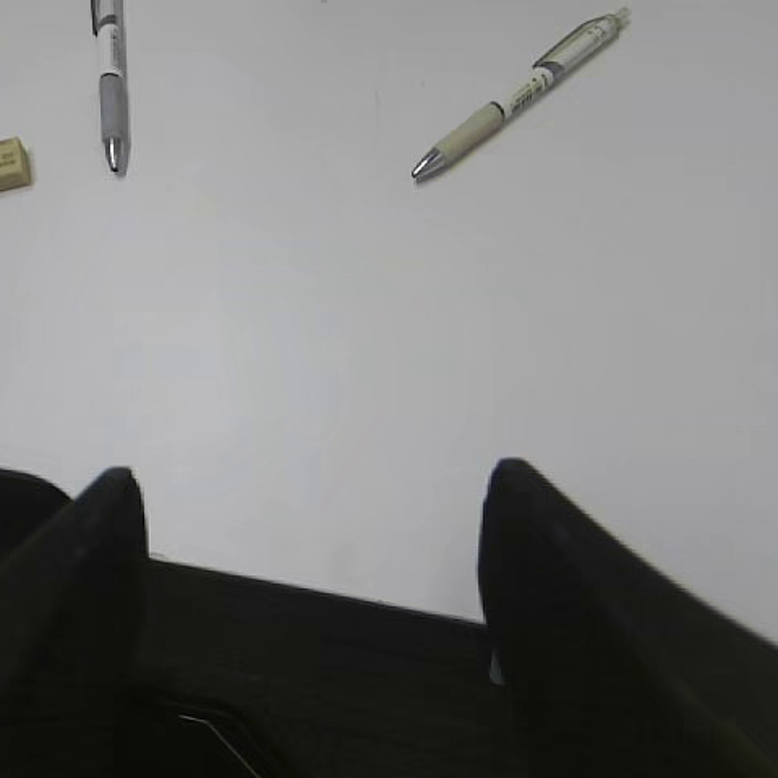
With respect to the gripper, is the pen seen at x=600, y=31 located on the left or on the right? right
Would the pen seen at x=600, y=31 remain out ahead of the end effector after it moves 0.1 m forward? yes
